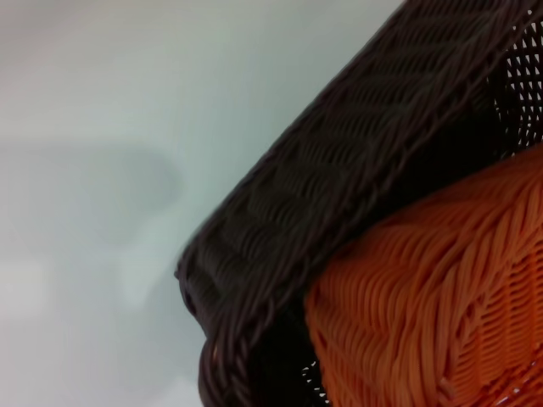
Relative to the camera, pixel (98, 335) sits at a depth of 26.6 cm.
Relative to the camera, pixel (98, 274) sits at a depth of 25.6 cm.
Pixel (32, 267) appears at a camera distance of 23.7 cm.
